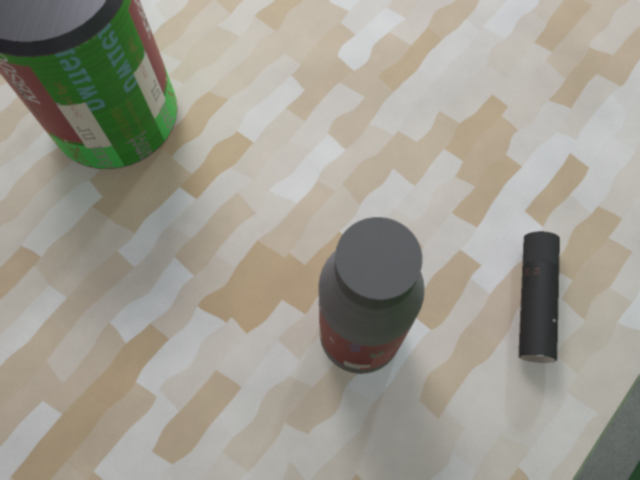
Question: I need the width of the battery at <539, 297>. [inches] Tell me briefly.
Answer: Around 0.7 inches across.

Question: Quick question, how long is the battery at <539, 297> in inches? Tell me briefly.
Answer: It comes to about 2.6 inches.

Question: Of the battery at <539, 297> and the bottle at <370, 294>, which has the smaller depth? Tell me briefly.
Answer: The bottle.

